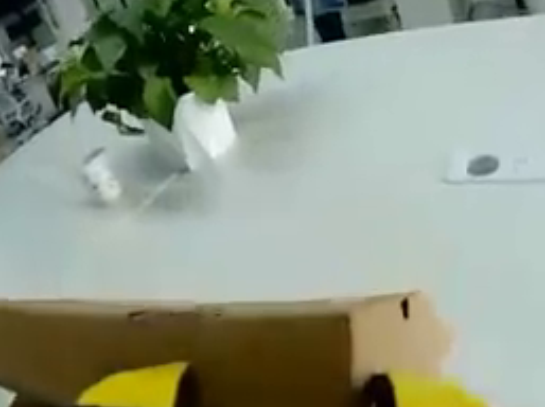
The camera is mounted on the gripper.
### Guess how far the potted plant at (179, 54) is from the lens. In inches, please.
24 in

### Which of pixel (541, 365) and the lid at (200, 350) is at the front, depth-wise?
The lid at (200, 350)

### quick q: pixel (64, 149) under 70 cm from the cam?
No

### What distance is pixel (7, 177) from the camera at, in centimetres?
124 cm

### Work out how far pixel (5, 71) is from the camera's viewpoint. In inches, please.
208 in

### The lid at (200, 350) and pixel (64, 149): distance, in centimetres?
127 cm

